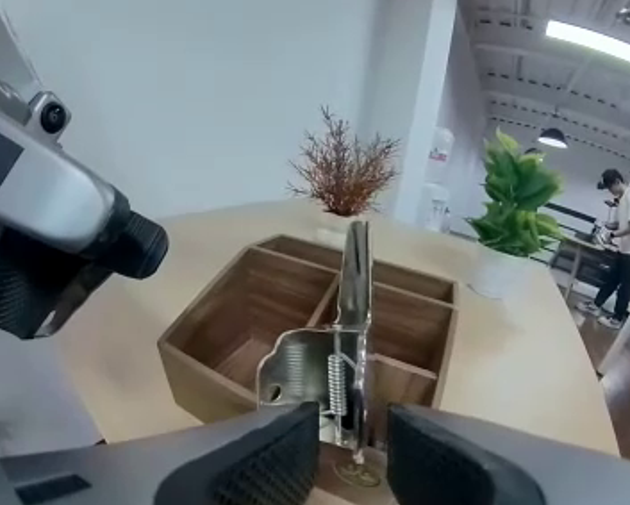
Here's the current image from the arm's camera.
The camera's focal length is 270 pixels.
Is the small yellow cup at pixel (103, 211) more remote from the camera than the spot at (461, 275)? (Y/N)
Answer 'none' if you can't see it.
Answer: none
Does this frame include the green plant? (Y/N)
Answer: Y
The spot at (245, 284) and the spot at (284, 293): distance, in cm? Tell me briefly.
Answer: I'd say 4.1 cm.
What's the camera's distance to the box at pixel (256, 313), in cm? Tell me briefly. Answer 'none' if you can't see it.
Answer: About 26.4 cm.
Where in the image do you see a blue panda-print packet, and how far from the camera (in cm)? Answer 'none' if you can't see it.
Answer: none
If you measured from the camera, would the spot at (193, 45) or the spot at (395, 24) be closer? Tell me briefly.
Answer: The spot at (193, 45) is the nearer one.
